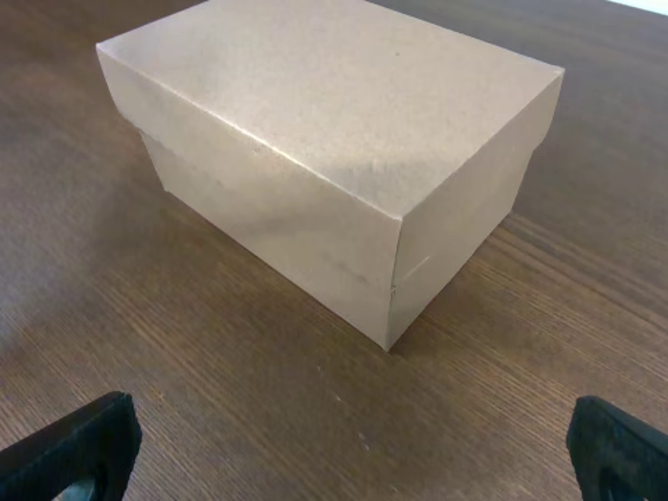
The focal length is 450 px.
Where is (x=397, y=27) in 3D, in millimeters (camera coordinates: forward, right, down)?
(245, 35, -123)

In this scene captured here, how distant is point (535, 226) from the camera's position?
0.28m

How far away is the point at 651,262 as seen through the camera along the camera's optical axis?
0.26 meters

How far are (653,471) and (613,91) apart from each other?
40.9 centimetres

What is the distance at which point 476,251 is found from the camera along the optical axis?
0.893ft

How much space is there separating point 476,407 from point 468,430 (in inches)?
0.48

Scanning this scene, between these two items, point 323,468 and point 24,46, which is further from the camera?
point 24,46

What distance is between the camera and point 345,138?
0.599ft

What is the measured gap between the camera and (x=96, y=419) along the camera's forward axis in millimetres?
82

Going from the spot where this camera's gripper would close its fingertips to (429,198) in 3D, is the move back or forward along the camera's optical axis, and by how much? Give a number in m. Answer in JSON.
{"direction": "forward", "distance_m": 0.066}

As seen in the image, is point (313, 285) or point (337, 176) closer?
point (337, 176)

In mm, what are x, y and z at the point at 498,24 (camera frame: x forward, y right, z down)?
(468, 175, -240)

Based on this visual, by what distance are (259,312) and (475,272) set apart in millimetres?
126

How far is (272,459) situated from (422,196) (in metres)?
0.13

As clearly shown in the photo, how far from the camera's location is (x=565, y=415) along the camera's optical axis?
207 mm

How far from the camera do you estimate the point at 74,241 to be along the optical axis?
29.1cm

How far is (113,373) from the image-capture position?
232 mm

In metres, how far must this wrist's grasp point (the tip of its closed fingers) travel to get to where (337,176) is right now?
0.10

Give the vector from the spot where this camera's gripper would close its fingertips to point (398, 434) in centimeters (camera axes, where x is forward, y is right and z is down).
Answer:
(11.1, 2.6, 5.0)

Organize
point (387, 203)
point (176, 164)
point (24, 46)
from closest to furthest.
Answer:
point (387, 203) < point (176, 164) < point (24, 46)

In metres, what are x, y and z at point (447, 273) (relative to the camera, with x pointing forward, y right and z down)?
(0.246, 0.063, 0.013)

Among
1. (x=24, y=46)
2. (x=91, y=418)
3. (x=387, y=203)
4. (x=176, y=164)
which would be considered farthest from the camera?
(x=24, y=46)

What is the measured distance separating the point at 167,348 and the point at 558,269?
22.5 centimetres

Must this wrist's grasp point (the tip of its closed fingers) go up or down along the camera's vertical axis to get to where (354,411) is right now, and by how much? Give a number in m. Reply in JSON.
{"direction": "down", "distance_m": 0.042}

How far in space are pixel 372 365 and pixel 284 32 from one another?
18.3 cm

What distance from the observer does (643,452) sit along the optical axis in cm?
6.9

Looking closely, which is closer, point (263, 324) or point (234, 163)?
point (234, 163)
